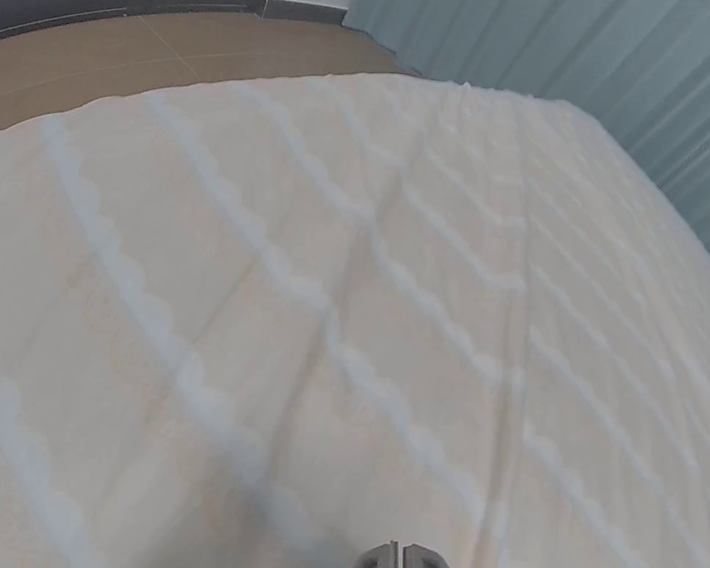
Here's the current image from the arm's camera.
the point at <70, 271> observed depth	168 mm
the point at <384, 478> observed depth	165 mm
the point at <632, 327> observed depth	347 mm
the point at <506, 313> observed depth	271 mm
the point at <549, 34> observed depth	1277 mm
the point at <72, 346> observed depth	149 mm
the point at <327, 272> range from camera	231 mm
